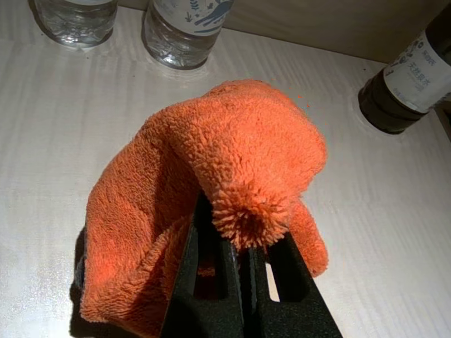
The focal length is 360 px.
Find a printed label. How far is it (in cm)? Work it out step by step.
Location: (421, 78)
Opposite edges: (402, 53), (444, 97)
Size in pixels = √((444 − 402)² + (97 − 53)²) = 61 px
Physical size ≈ 5.6 cm
Distance = focal length × physical size / size in pixels = 360 × 5.6 / 61 = 33.0 cm
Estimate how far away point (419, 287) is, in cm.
30.6
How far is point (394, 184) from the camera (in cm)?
35.3
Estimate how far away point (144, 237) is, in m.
0.135
